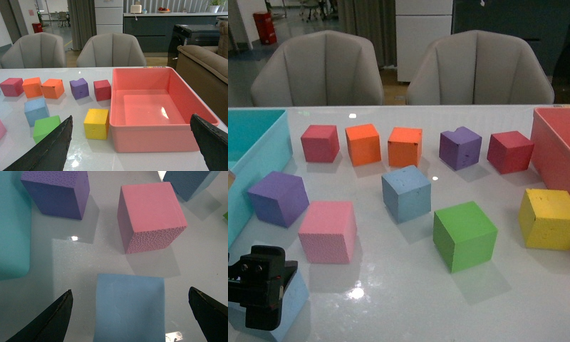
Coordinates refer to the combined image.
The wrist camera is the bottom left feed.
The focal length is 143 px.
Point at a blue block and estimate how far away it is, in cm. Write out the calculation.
Pixel: (129, 308)
Endpoints: (95, 307), (164, 307)
Apparent size = 164 - 95 = 69 px
Physical size ~ 5.4 cm
Distance = focal length * physical size / apparent size = 143 * 5.4 / 69 = 11.2 cm
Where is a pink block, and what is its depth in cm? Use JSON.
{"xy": [151, 214], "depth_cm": 14.4}
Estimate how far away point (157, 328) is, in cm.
10.7
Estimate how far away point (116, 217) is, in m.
0.216
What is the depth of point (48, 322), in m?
0.070
